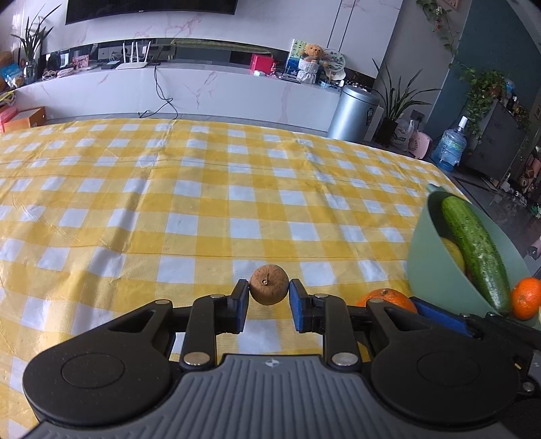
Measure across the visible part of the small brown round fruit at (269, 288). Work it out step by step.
True size ~ 2.5 cm
Edges: (269, 264), (269, 305)
Size in pixels = 305 - 264 = 41 px
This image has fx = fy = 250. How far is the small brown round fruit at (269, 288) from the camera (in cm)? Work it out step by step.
Depth = focal length * true size / size in pixels = 250 * 2.5 / 41 = 15.2 cm
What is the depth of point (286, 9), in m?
1.23
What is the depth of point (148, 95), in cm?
128.2
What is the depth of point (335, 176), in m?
0.38
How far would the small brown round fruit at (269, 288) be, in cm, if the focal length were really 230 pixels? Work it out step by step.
Depth = focal length * true size / size in pixels = 230 * 2.5 / 41 = 14.0 cm
